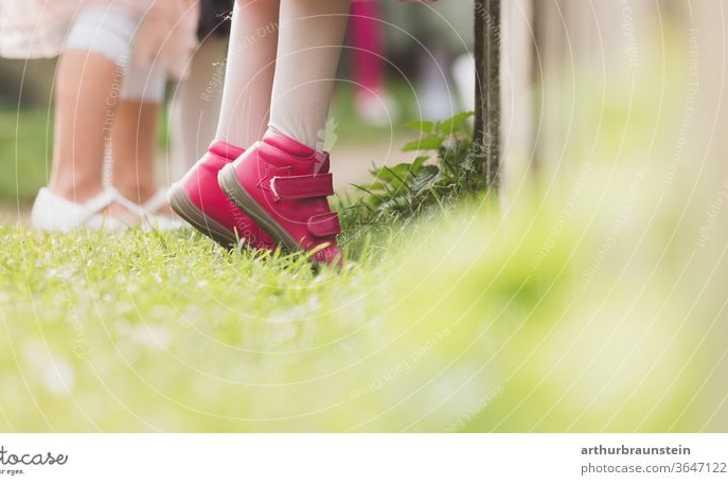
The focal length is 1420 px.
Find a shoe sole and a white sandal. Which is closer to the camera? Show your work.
Shoe sole: pixel (254, 209), depth ≈ 147.6 cm
White sandal: pixel (73, 213), depth ≈ 171.3 cm
Comparison: 147.6 < 171.3
Closer to the camera: shoe sole
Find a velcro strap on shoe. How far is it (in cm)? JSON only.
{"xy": [302, 186], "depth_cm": 147.1}
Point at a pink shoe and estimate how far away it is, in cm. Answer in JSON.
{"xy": [286, 194], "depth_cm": 146.4}
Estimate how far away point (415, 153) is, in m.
1.697
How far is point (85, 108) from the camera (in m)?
1.733
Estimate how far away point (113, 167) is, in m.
1.867
